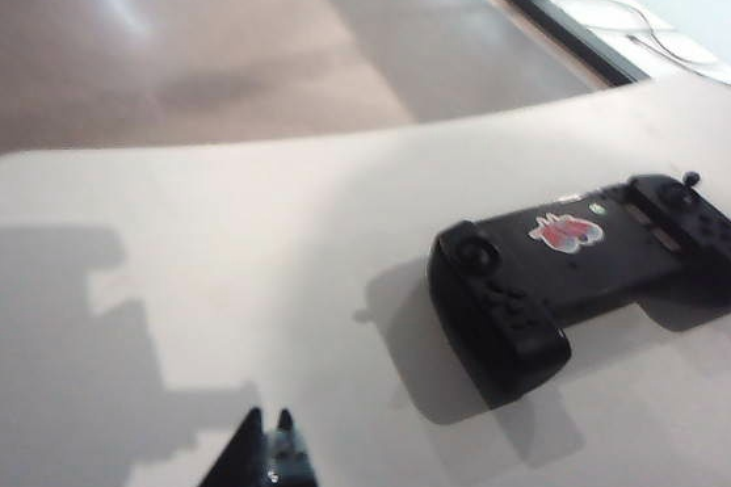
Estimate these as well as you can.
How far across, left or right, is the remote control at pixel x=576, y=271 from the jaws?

right by 16.7 cm

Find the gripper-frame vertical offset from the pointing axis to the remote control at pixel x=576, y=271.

down by 14.8 cm

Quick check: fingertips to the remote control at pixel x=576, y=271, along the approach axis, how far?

approximately 24.5 cm

